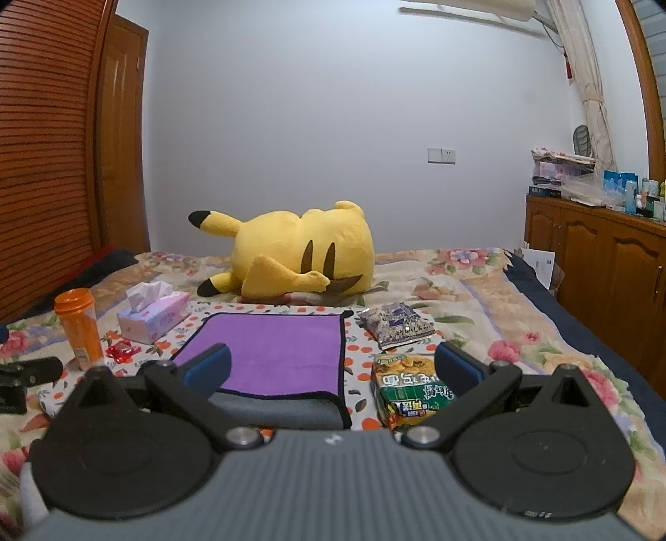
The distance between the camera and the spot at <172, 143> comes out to one hundred seventy-four centimetres.
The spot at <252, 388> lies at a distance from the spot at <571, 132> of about two hundred thirty-two centimetres.
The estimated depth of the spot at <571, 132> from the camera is one hundred forty-seven centimetres.
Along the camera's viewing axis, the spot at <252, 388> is forty-one centimetres out.
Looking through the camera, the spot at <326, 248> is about seventy-five centimetres away.
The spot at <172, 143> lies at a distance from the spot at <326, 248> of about one hundred sixty-seven centimetres.
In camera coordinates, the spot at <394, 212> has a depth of one hundred seventy-eight centimetres.
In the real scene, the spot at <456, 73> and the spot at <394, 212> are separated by ninety-nine centimetres, point to point.
